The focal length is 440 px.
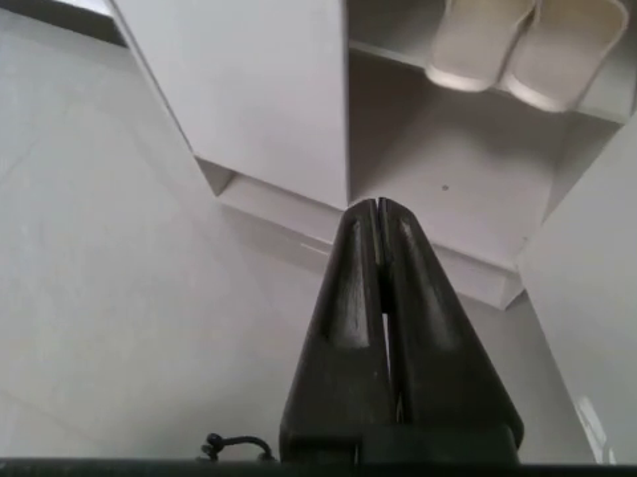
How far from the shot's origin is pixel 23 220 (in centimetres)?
92.4

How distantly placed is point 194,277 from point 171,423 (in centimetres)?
24.9

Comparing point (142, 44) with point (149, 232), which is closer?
point (142, 44)

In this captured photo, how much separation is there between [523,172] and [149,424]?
0.722 meters

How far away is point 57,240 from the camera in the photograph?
89.2cm

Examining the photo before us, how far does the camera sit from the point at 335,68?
17.78 inches

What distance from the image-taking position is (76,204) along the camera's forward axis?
92.6 cm

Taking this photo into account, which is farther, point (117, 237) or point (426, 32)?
point (117, 237)

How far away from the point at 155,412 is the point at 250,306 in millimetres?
227

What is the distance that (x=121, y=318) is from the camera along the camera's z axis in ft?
2.641

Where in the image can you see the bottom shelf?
(455, 171)

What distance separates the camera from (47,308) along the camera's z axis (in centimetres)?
83.2

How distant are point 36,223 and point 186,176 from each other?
1.033 feet

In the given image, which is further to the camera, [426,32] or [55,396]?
[55,396]

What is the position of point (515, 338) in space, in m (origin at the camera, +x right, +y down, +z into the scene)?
(0.326, 0.166, 0.695)

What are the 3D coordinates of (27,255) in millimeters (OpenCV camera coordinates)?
(-571, 33, 887)

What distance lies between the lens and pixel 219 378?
2.427 feet

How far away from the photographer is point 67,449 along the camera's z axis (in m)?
0.721
